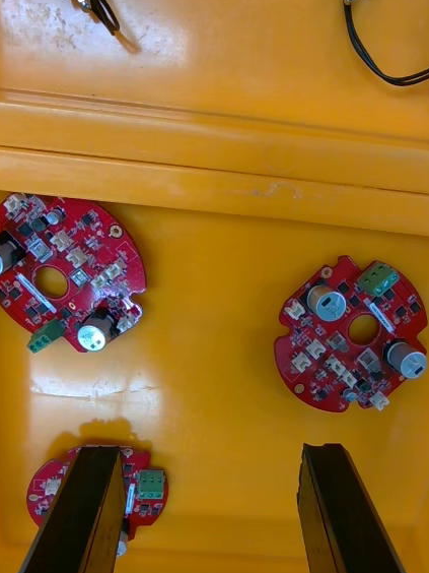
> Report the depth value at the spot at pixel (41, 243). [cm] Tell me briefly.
About 20.3 centimetres.
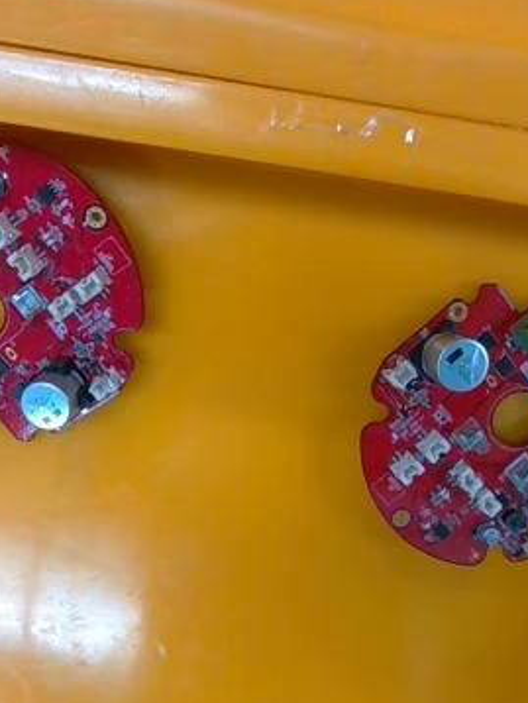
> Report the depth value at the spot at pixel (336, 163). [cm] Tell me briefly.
About 17.4 centimetres.
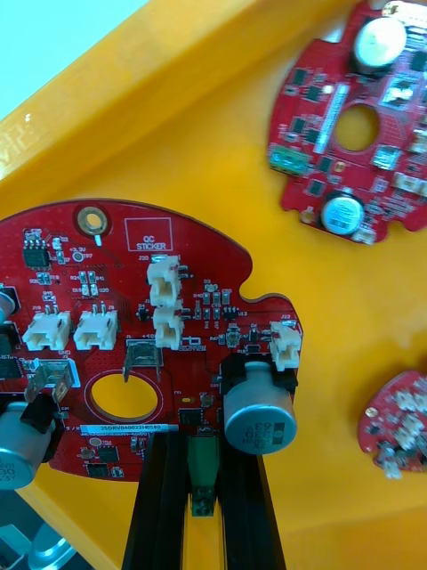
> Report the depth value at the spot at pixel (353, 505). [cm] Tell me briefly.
About 25.1 centimetres.
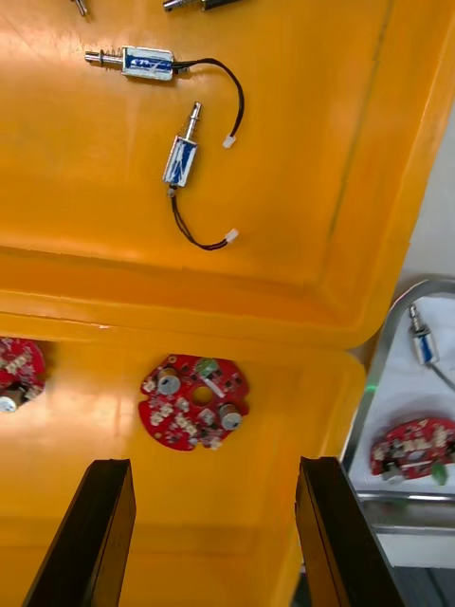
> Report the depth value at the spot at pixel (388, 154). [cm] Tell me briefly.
About 21.8 centimetres.
